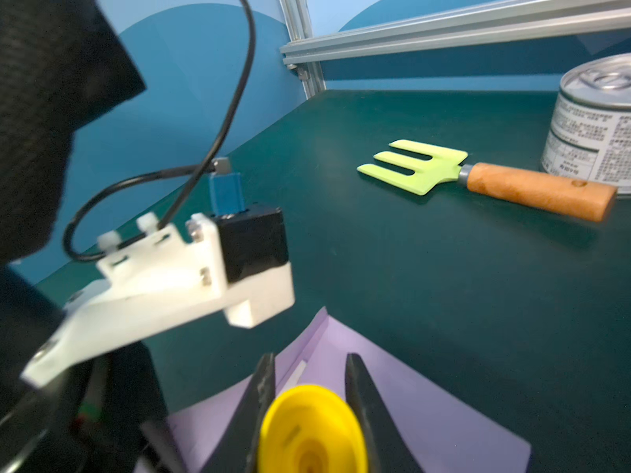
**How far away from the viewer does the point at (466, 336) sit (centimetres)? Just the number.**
16.2

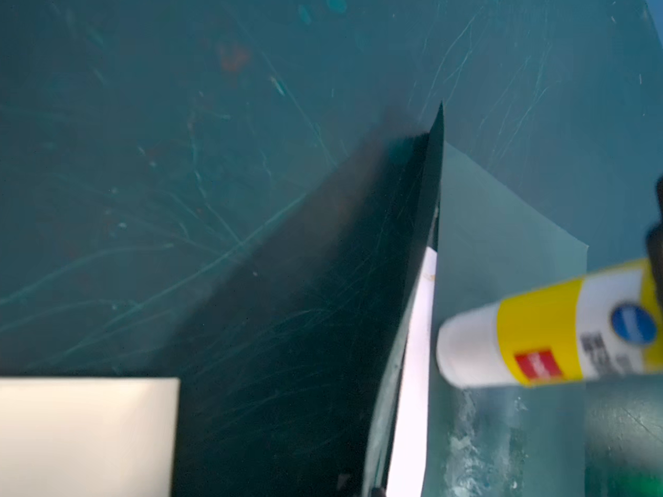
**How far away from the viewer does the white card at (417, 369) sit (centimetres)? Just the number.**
11.2

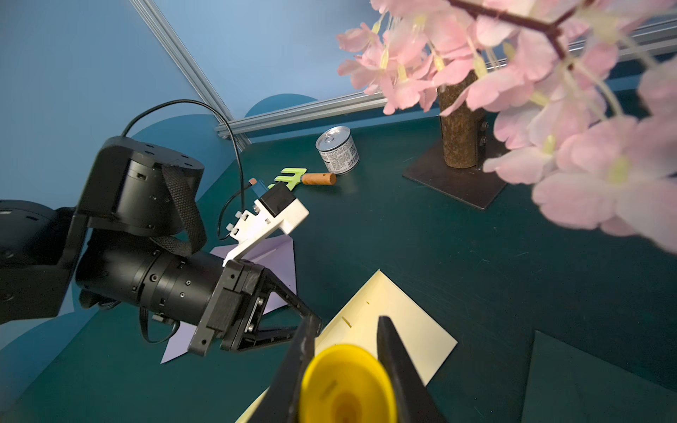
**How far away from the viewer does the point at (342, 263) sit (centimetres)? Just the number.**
35.4

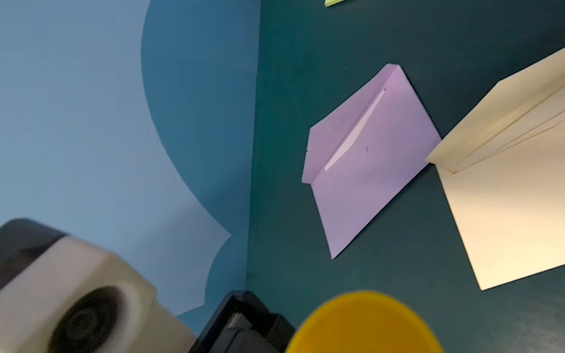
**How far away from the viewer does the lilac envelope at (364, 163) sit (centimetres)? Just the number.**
41.7

